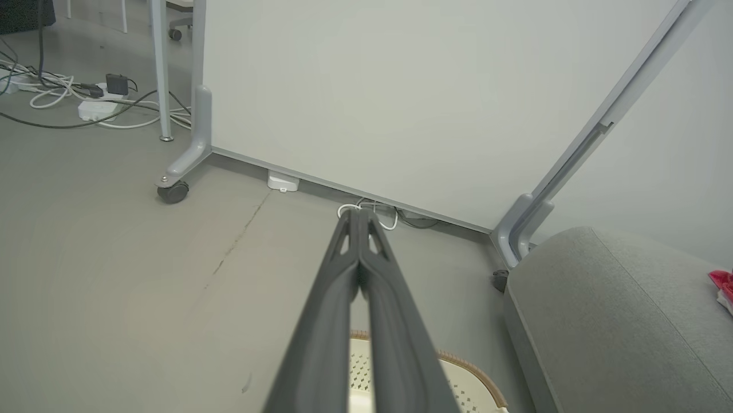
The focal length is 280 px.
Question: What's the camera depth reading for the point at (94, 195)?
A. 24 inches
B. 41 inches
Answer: A

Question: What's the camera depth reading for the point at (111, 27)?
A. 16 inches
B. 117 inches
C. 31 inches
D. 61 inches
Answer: D

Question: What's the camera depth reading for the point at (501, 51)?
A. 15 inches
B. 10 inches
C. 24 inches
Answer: C

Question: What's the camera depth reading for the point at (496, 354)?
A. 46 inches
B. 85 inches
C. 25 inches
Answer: C

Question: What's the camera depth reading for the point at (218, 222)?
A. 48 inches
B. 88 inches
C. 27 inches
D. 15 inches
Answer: C

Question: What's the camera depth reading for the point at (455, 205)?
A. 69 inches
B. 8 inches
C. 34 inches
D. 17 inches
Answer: C

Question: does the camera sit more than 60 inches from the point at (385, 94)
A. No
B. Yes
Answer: A

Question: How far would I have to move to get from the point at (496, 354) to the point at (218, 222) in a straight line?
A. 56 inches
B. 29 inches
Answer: B

